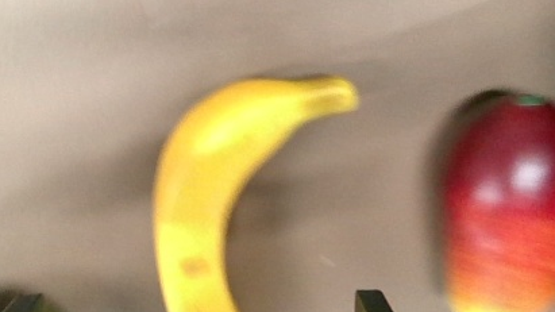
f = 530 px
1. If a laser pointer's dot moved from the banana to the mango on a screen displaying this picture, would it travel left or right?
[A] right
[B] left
A
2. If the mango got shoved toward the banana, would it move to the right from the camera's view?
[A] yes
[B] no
B
